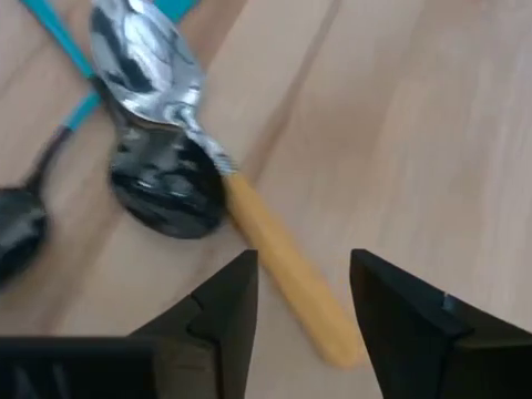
jaw tips to the black bowl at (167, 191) forward along the gripper's pointing direction: 34 mm
Euclidean distance to the orange-handled spoon from fingertips: 52 mm
the black bowl lateral side relative to the gripper: left
